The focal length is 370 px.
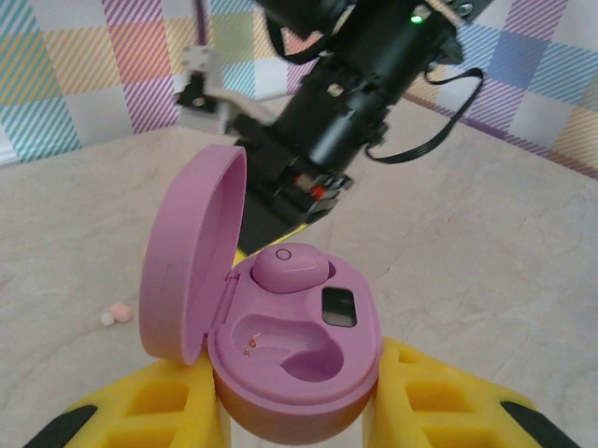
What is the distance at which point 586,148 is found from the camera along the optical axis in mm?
665

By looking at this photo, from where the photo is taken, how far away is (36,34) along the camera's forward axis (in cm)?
49.0

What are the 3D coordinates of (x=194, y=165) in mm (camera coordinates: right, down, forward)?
(-19, -12, 72)

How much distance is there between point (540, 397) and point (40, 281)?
48.8 centimetres

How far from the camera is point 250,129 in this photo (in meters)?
0.206

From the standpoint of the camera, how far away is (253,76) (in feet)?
2.453

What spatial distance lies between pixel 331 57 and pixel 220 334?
18.6 centimetres

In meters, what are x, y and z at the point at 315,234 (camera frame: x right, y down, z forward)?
(0.027, 0.012, 0.457)

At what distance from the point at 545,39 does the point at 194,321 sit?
82.5 centimetres

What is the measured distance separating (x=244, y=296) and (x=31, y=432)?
0.289 m

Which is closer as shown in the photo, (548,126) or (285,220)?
(285,220)

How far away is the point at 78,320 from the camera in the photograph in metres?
0.344

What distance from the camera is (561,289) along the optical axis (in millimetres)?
410

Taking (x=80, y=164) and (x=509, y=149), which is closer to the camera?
(x=80, y=164)

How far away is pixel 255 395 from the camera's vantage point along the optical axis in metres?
0.068

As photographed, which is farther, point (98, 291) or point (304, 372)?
point (98, 291)

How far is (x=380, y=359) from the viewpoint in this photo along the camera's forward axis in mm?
76

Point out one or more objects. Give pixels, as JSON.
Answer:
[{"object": "open purple charging case", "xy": [293, 373]}]
